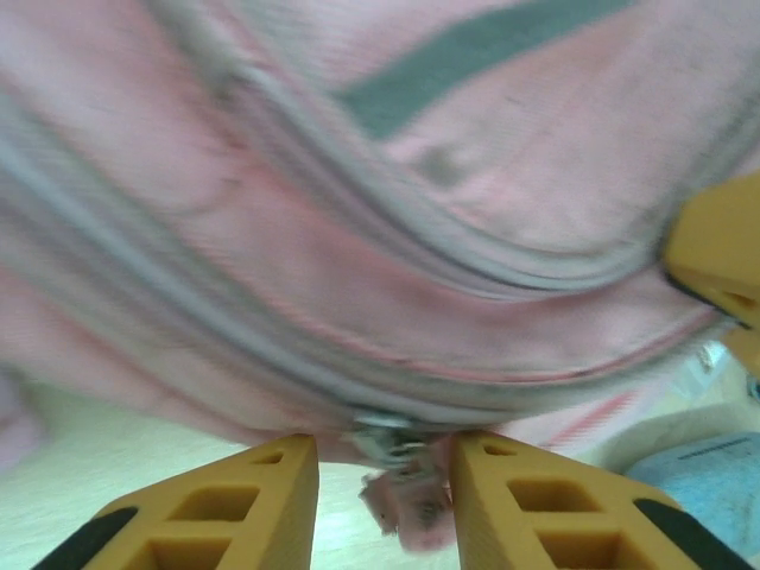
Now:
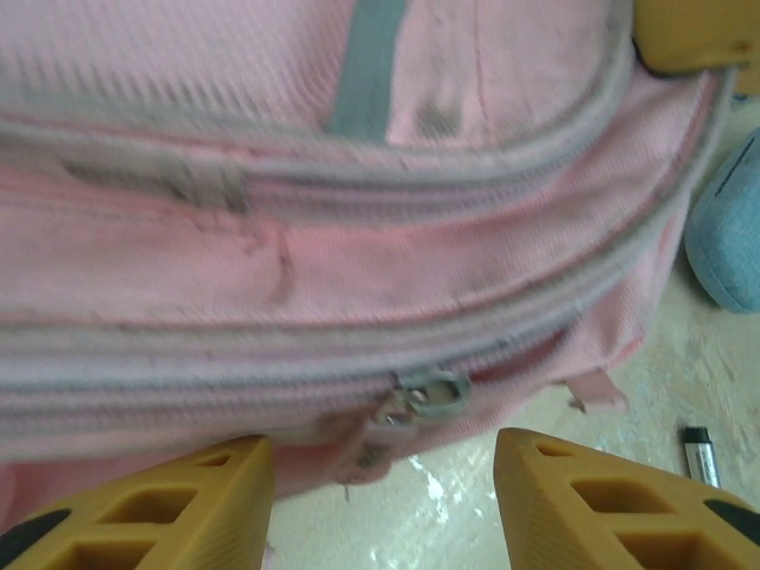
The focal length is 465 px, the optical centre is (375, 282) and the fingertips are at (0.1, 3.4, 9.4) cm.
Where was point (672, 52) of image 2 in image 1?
[687, 265]
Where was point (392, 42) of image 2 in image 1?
[456, 80]
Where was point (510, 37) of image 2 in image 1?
[565, 163]
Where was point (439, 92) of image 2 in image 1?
[462, 149]
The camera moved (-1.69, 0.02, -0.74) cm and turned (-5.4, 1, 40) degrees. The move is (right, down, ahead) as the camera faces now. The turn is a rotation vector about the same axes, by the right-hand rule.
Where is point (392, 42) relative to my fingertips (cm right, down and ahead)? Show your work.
In image 1: (456, 80)
Lens distortion: small
Without the rotation = (456, 80) rotated by (5.4, -1, -40) degrees = (281, 26)
Shift in x = 281 − 392 = -111 px
Pixels from centre = 281 − 375 = -94 px
Depth = (focal length × move right − pixels from centre × move ahead) / shift = (465 × (-1.69) − (-94) × (-0.74)) / (-111) = (-785.85 − 69.56) / (-111) = -855.41 / (-111) = 7.7 cm
Right of the camera = (x − centre x) × depth / focal length = (392 − 375) × 7.7 / 465 = 0.3 cm
Down from the camera = (y − centre y) × depth / focal length = (42 − 282) × 7.7 / 465 = -4.0 cm
From the fingertips = (right, down, depth) − fingertips = (0.3, -4.0, 7.7) − (0.1, 3.4, 9.4) = (0.2, -7.4, -1.7) cm
Would the fingertips close on that exact spot? no
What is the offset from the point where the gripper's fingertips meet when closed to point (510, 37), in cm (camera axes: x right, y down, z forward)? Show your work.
In image 1: (565, 163)
Lens distortion: small
Without the rotation = (565, 163) rotated by (5.4, -1, -40) degrees = (424, 23)
Shift in x = 424 − 510 = -86 px
Pixels from centre = 424 − 375 = 49 px
Depth = (focal length × move right − pixels from centre × move ahead) / shift = (465 × (-1.69) − 49 × (-0.74)) / (-86) = (-785.85 − (-36.26)) / (-86) = -749.59 / (-86) = 8.7 cm
Right of the camera = (x − centre x) × depth / focal length = (510 − 375) × 8.7 / 465 = 2.5 cm
Down from the camera = (y − centre y) × depth / focal length = (37 − 282) × 8.7 / 465 = -4.6 cm
From the fingertips = (right, down, depth) − fingertips = (2.5, -4.6, 8.7) − (0.1, 3.4, 9.4) = (2.4, -8.0, -0.7) cm
Would the fingertips close on that exact spot? no
